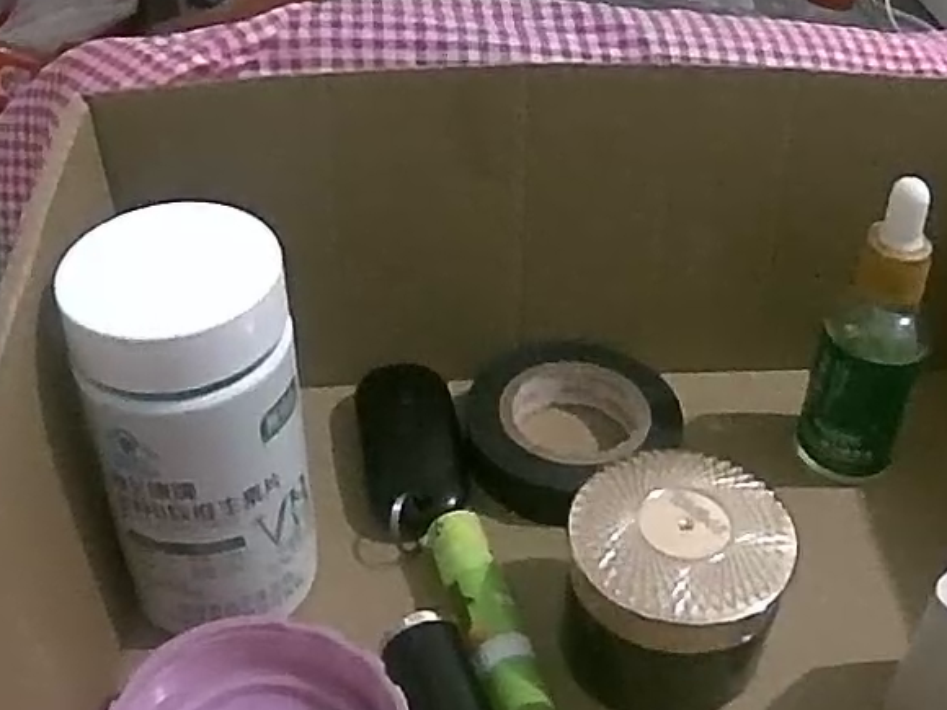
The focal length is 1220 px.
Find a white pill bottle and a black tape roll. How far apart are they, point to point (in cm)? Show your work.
White pill bottle: at (183, 420), depth ≈ 26.8 cm
Black tape roll: at (577, 433), depth ≈ 37.3 cm
Gap across the image ≈ 10.9 cm
Depth gap = 37.3 − 26.8 = 10.5 cm
Distance = √(gap across the image² + depth gap²) = √(10.9² + 10.5²) = 15.1 cm
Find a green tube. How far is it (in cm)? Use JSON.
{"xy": [484, 614], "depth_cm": 31.3}
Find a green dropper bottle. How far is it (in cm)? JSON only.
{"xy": [869, 353], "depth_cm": 31.9}
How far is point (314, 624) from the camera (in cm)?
30.2
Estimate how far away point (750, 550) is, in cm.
28.6
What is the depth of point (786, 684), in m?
0.306
